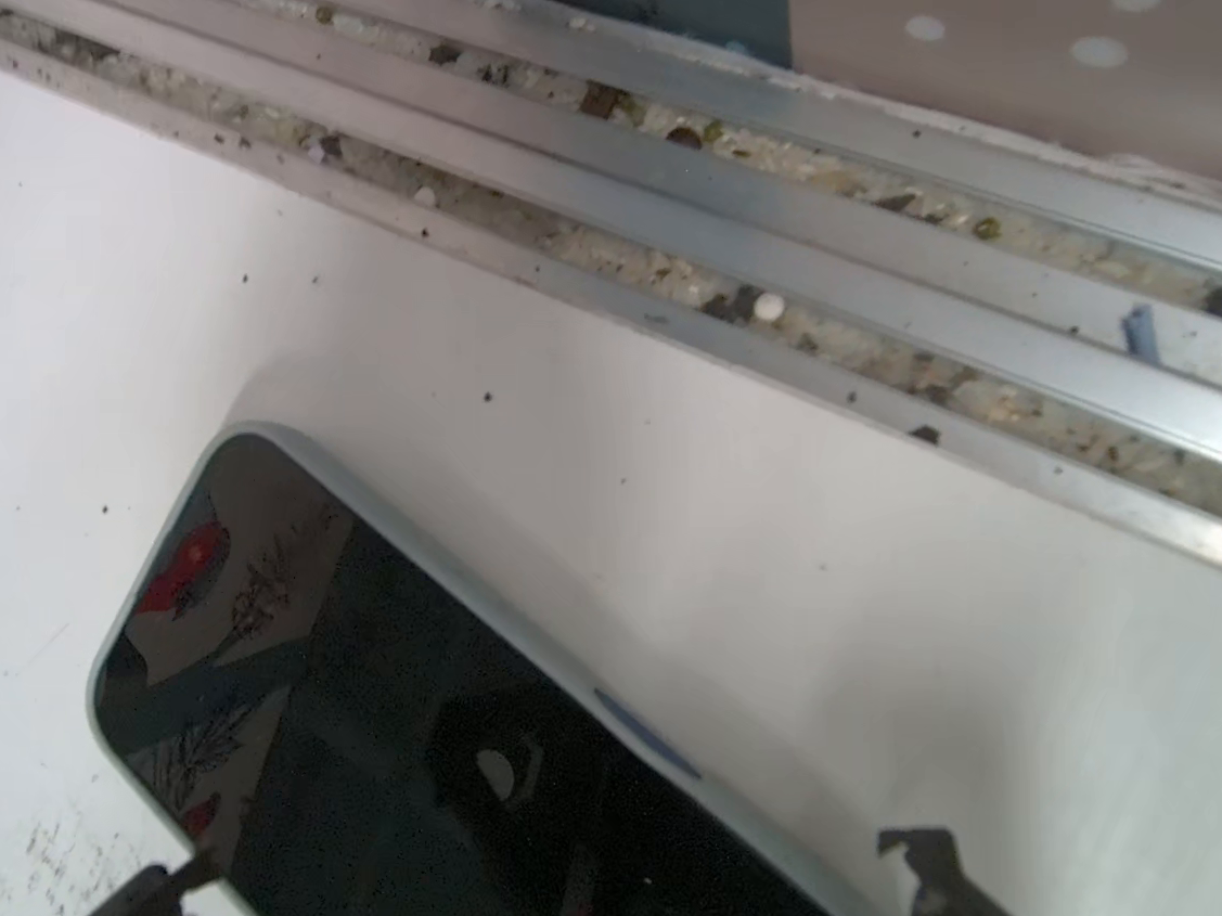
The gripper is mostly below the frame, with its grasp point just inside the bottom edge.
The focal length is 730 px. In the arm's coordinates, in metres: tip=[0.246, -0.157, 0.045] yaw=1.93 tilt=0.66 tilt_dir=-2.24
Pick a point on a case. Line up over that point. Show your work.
Case: at (646, 736)
Going straight down, the gripper lands at: (598, 829)
Error right in the picture ≈ 0.007 m
Error up in the picture ≈ 0.014 m
Picture right, in the arm's axes = (cos(yaw), sin(yaw)) = (cos(1.93), sin(1.93)) = (-0.352, 0.936)
Picture up, in the arm's axes = (-sin(yaw), cos(yaw)) = (-0.936, -0.352)
Move = error right · picture right + error up · picture up = 0.007 · (-0.352, 0.936) + 0.014 · (-0.936, -0.352) = (-0.016, 0.002) m
New position = tip + move = (0.246, -0.157) + (-0.016, 0.002) = (0.230, -0.155) m
Distance to move = √((-0.016)² + 0.002²) = 0.016 m
Lined up before moving (within 0.02 m)? 0.016 < 0.02, so yes
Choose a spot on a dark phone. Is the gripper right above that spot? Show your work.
Dark phone: at (478, 801)
Going straight down, the gripper lands at: (598, 829)
Error right in the picture ≈ -0.020 m
Error up in the picture ≈ 0.002 m
Picture right, in the arm's axes = (cos(yaw), sin(yaw)) = (cos(1.93), sin(1.93)) = (-0.352, 0.936)
Picture up, in the arm's axes = (-sin(yaw), cos(yaw)) = (-0.936, -0.352)
Move = error right · picture right + error up · picture up = -0.020 · (-0.352, 0.936) + 0.002 · (-0.936, -0.352) = (0.005, -0.019) m
New position = tip + move = (0.246, -0.157) + (0.005, -0.019) = (0.251, -0.176) m
Distance to move = √(0.005² + (-0.019)²) = 0.01965 m
Lined up (within 0.02 m)? 0.01965 < 0.02, so yes
